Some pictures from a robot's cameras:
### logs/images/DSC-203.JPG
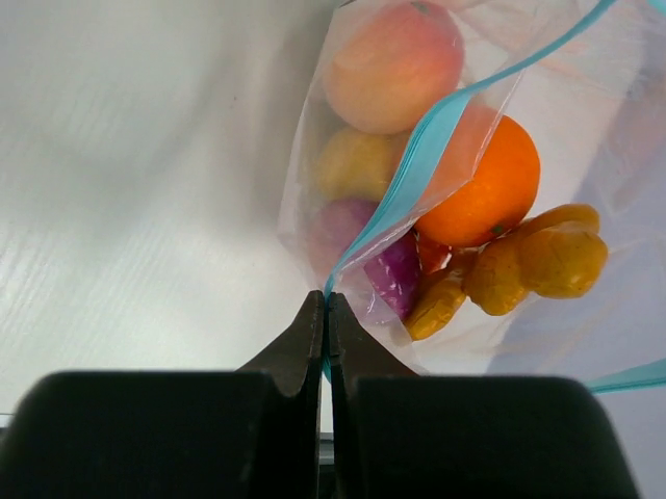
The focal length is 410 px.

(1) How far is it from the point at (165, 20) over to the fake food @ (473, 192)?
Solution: about 7.1 inches
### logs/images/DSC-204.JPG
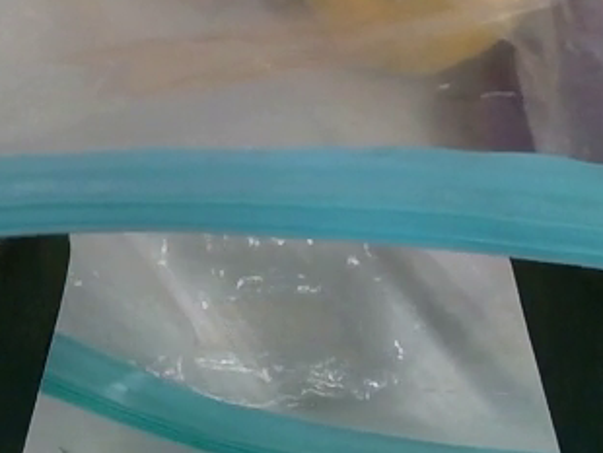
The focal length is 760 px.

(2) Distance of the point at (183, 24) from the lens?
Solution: about 7.7 inches
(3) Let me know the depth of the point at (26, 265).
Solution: about 5.1 inches
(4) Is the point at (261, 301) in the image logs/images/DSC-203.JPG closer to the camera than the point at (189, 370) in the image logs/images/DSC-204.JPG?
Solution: no
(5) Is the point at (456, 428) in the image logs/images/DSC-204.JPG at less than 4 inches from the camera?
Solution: no
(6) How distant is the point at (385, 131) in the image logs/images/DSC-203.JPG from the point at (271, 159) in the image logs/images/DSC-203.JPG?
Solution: about 3.5 inches
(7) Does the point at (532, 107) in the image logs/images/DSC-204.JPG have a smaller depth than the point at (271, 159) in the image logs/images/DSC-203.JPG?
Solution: yes
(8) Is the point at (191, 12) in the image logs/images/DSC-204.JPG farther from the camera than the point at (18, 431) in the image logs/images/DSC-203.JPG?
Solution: yes
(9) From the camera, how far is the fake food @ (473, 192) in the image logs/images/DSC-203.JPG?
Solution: about 7.8 inches
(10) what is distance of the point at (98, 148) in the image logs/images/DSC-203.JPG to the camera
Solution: about 8.0 inches
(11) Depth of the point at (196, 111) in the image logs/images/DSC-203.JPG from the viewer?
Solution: about 9.1 inches
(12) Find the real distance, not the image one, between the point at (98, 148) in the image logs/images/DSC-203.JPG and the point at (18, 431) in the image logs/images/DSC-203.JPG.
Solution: about 8.2 inches
